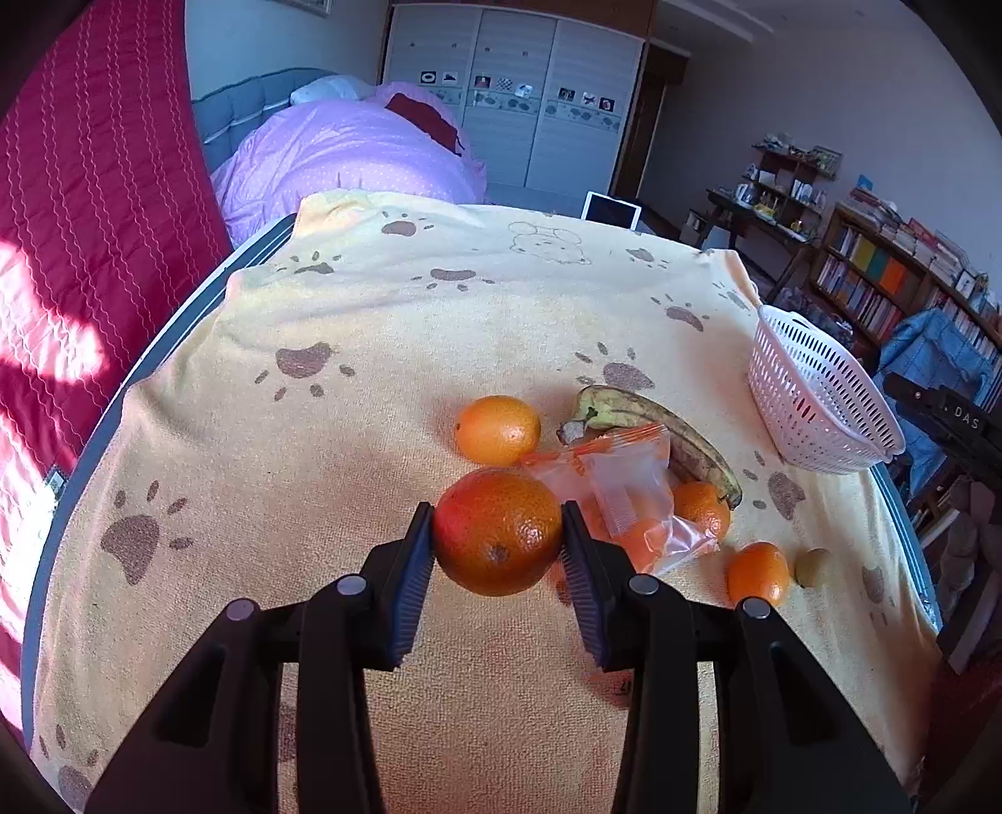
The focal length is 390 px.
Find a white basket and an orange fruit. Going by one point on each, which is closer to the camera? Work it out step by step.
White basket: pixel (826, 414), depth ≈ 18.8 cm
Orange fruit: pixel (495, 524), depth ≈ 10.0 cm
Comparison: 10.0 < 18.8
Closer to the camera: orange fruit
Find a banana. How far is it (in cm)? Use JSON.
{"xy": [603, 408], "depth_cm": 21.7}
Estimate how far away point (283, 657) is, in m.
0.060
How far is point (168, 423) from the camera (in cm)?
18.1
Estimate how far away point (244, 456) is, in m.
0.185
